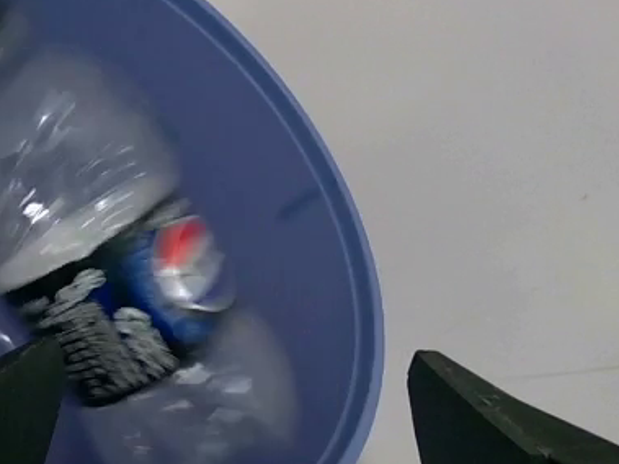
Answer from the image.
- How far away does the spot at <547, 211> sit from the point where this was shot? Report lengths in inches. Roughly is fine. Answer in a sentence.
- The depth of the spot at <547, 211> is 19 in.
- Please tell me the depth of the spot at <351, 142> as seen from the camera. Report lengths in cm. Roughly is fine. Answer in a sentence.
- The estimated depth of the spot at <351, 142> from the camera is 55 cm.
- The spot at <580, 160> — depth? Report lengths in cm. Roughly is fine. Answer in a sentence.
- Along the camera's viewing axis, the spot at <580, 160> is 46 cm out.
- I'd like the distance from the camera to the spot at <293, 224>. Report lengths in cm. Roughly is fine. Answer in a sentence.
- Measured from the camera, the spot at <293, 224> is 31 cm away.
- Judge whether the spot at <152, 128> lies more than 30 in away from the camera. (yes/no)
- no
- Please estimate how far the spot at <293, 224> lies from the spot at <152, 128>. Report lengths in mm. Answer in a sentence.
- The straight-line distance between the spot at <293, 224> and the spot at <152, 128> is 84 mm.
